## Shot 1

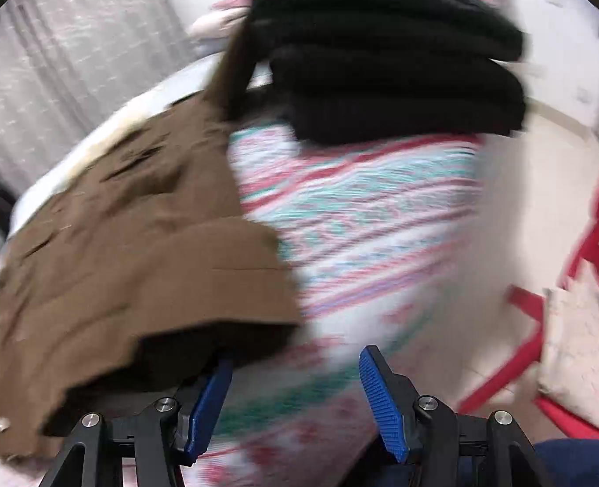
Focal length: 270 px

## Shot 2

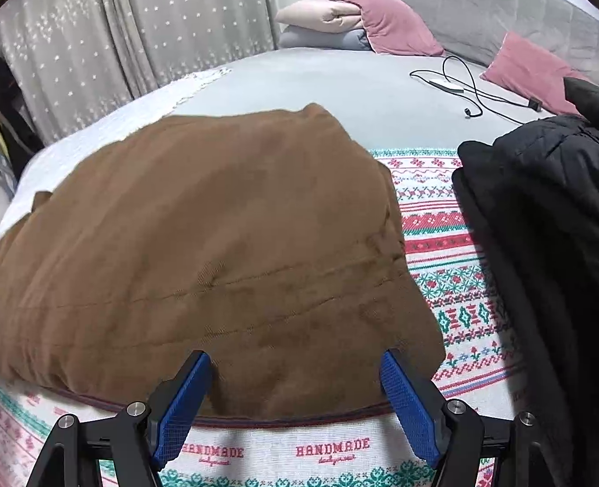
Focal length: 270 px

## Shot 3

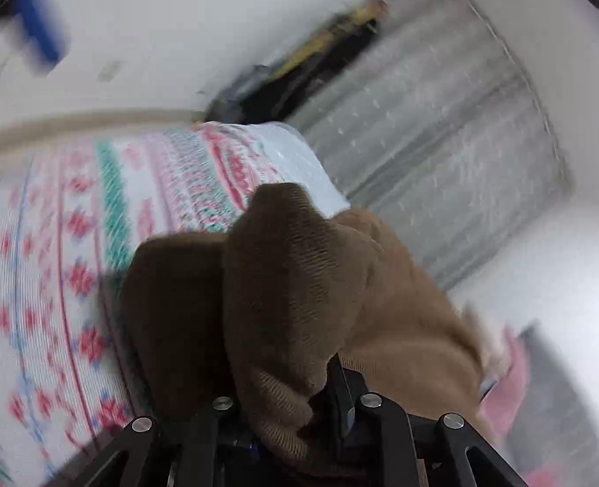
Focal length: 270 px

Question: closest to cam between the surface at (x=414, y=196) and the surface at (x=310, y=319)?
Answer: The surface at (x=310, y=319).

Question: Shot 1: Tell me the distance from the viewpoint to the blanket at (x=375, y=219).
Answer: Approx. 17.9 centimetres.

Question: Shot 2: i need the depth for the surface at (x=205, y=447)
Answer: Approx. 11.1 centimetres.

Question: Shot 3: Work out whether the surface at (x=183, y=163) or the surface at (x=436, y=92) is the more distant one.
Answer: The surface at (x=436, y=92).

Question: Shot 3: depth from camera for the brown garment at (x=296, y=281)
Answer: Approx. 7.1 centimetres.

